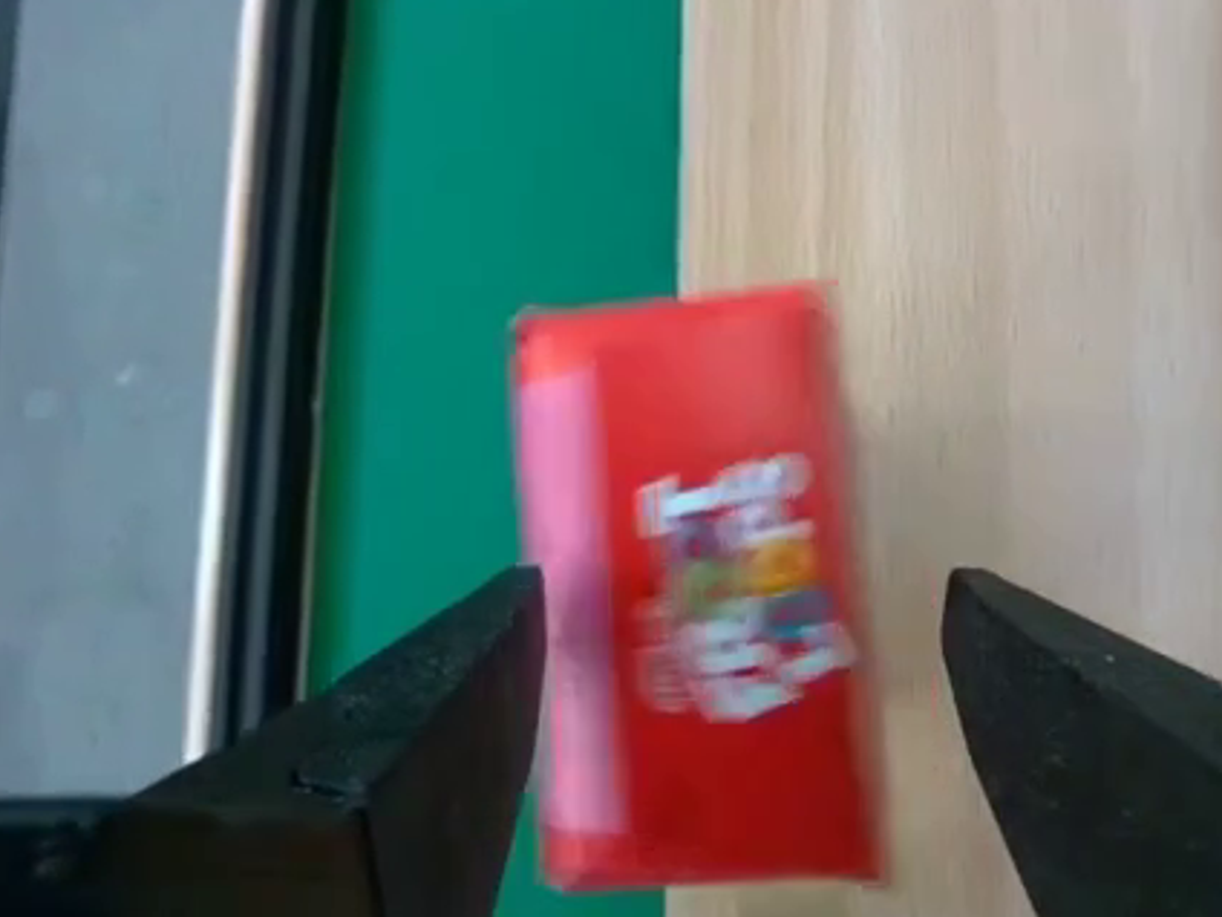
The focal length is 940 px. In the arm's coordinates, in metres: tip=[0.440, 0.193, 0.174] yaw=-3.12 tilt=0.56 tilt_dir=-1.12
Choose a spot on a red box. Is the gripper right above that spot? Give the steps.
Red box: at (698, 581)
Spot straight below the gripper: (749, 607)
Gap right in the picture ≈ -0.005 m
Gap up in the picture ≈ 0.003 m
Picture right, in the arm's axes = (cos(yaw), sin(yaw)) = (cos(-3.12), sin(-3.12)) = (-1.000, -0.022)
Picture up, in the arm's axes = (-sin(yaw), cos(yaw)) = (0.022, -1.000)
Move = gap right × picture right + gap up × picture up = -0.005 × (-1.000, -0.022) + 0.003 × (0.022, -1.000) = (0.005, -0.003) m
Target = tip + move = (0.440, 0.193) + (0.005, -0.003) = (0.445, 0.190) m
Length of the move = √(0.005² + (-0.003)²) = 0.006 m
Lined up (within 0.02 m)? 0.006 < 0.02, so yes
